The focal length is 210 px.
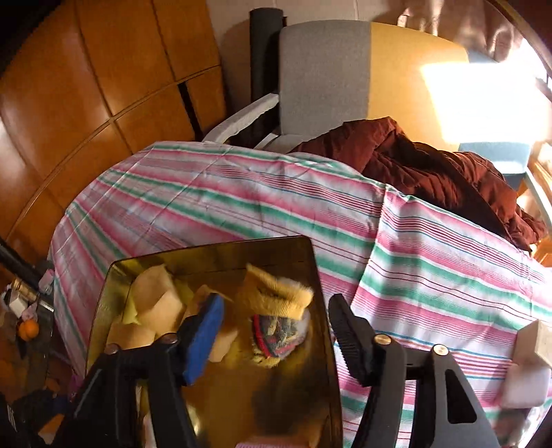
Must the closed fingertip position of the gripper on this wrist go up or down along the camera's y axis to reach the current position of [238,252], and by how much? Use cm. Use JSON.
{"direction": "up", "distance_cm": 2.5}

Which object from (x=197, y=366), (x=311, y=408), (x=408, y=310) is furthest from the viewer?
(x=408, y=310)

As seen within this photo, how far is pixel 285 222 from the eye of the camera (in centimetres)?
29.1

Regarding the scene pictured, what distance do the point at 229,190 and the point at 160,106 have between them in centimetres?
82.3

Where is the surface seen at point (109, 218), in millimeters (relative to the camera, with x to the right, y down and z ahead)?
(-398, -55, 394)

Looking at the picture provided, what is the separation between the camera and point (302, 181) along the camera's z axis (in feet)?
1.106

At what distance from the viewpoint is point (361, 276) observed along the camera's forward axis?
0.228m

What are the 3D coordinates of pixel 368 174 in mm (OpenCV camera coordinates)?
(194, -138, 395)

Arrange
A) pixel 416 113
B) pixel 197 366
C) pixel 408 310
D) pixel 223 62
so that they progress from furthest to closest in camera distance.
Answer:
pixel 223 62, pixel 416 113, pixel 408 310, pixel 197 366

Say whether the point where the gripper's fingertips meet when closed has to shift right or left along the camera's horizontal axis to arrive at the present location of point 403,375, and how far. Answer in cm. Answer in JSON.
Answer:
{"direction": "right", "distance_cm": 4.1}

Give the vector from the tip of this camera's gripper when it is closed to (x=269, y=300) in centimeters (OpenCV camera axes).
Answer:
(-0.5, 1.1, 3.8)

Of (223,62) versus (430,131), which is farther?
(223,62)

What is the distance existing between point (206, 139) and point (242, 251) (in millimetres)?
492

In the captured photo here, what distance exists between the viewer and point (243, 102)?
111.8 centimetres

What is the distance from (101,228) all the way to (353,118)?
2.926 feet

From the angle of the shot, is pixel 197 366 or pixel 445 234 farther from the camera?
pixel 445 234

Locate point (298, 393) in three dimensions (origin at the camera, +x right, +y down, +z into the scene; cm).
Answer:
(2.2, 14.4, 16.3)

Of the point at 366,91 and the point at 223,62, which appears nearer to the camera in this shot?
the point at 366,91

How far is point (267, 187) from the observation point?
0.343 metres

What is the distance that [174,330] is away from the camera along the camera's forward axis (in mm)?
209

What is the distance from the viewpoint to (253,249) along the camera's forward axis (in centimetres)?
22.5

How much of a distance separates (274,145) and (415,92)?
0.625 meters

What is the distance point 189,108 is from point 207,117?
0.125m

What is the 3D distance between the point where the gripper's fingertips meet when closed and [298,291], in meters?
0.043

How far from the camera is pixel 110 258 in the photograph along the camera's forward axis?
315mm

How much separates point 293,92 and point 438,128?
0.592m

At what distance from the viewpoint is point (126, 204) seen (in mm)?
411
